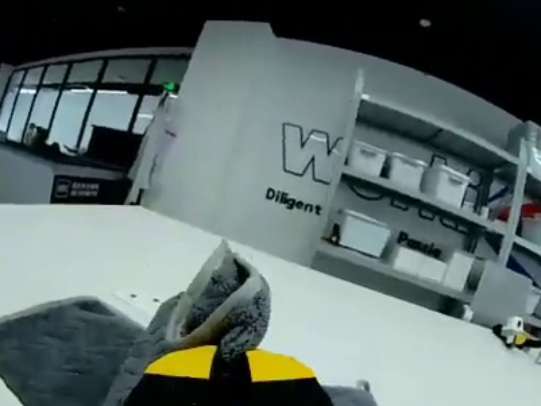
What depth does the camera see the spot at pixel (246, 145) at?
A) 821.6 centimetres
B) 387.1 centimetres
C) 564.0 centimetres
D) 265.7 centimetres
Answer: D) 265.7 centimetres
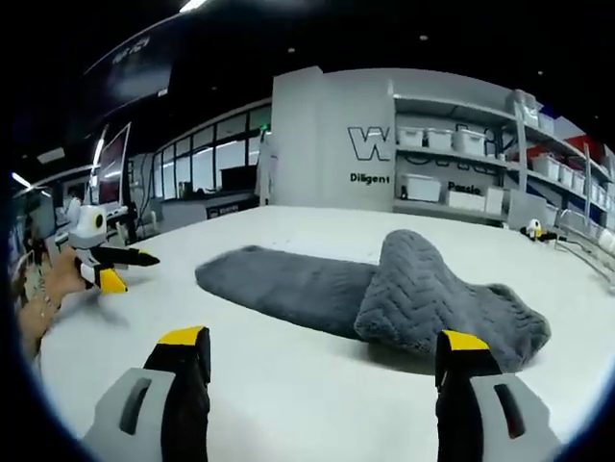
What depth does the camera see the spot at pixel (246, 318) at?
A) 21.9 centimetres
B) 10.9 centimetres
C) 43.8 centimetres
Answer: A) 21.9 centimetres
